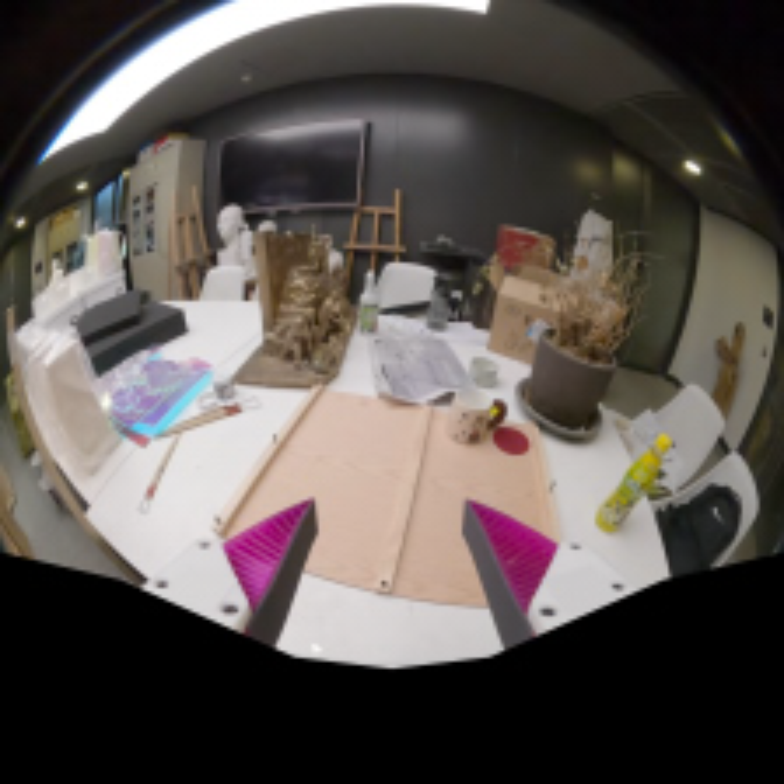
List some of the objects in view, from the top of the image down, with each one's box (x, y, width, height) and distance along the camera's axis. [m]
- black television: [220, 119, 148, 95], 2.057 m
- wooden easel: [168, 186, 46, 115], 2.218 m
- wooden easel: [343, 189, 63, 98], 2.447 m
- white chair: [378, 262, 56, 50], 1.966 m
- white chair: [200, 266, 45, 35], 1.881 m
- cardboard box: [486, 270, 74, 94], 0.918 m
- newspaper sheet: [371, 336, 98, 66], 0.890 m
- patterned ceramic cup: [448, 388, 60, 56], 0.605 m
- wooden drawing board: [220, 392, 340, 214], 0.536 m
- dark red disc: [494, 427, 34, 28], 0.665 m
- yellow spray bottle: [595, 434, 77, 98], 0.376 m

